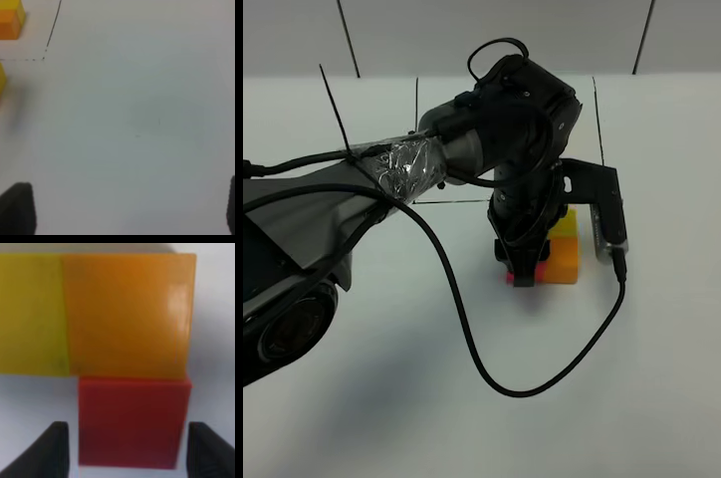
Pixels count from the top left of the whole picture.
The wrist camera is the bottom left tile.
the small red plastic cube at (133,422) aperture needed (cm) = 4.1
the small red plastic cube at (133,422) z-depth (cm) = 12.0
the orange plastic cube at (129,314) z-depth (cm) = 10.8
